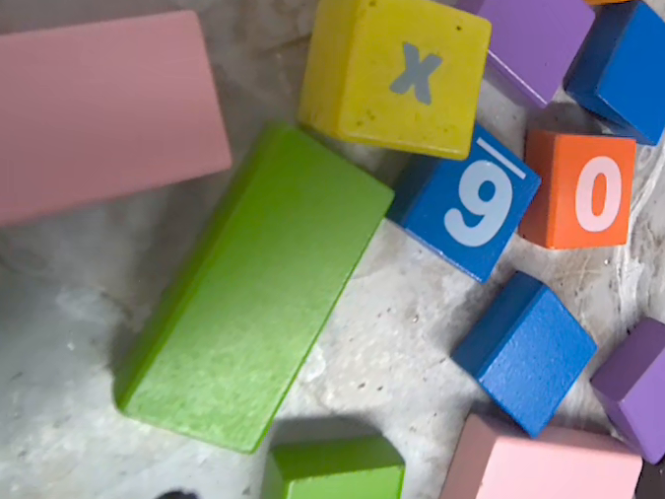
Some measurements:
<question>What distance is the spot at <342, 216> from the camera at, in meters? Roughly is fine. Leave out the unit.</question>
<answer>0.15</answer>
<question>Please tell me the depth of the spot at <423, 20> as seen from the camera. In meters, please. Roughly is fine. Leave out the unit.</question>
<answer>0.13</answer>
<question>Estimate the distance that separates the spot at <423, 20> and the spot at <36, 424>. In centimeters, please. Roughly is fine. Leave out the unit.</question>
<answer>11</answer>
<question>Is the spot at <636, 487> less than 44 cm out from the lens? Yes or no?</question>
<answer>yes</answer>
